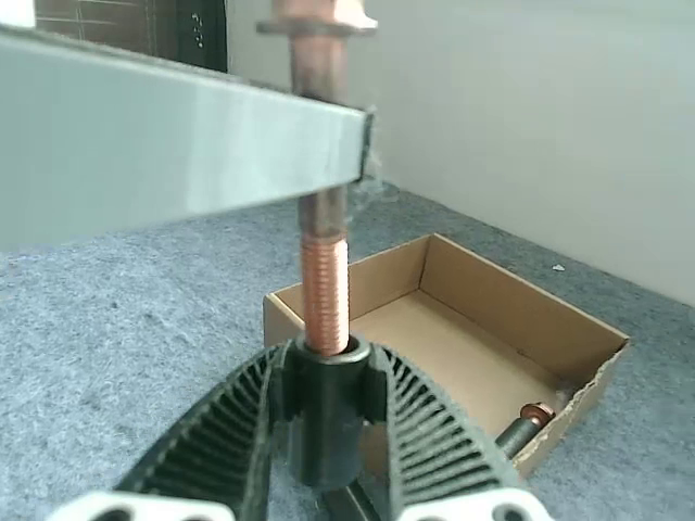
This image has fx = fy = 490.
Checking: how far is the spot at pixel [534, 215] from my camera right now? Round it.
about 48 cm
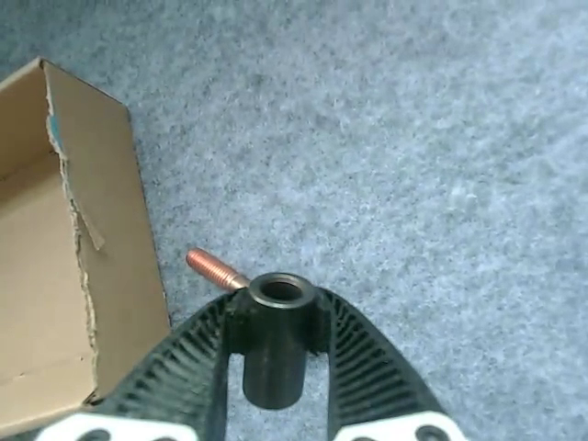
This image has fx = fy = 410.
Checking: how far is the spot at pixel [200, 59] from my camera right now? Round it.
about 22 cm
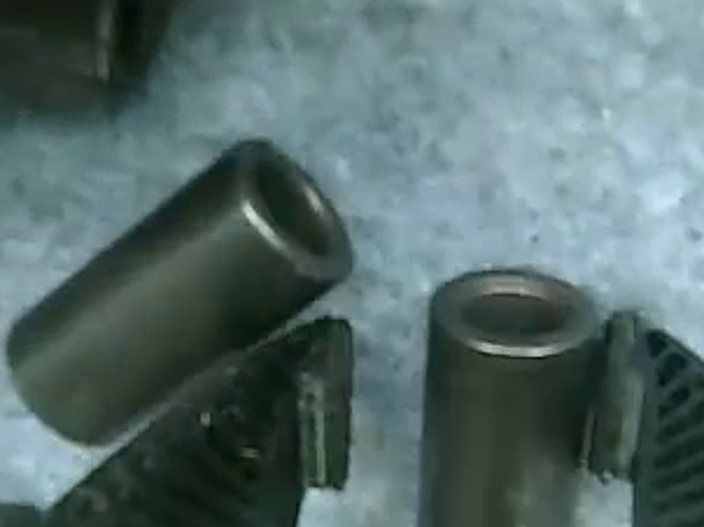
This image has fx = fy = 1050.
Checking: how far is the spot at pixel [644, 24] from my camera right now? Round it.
about 10 cm
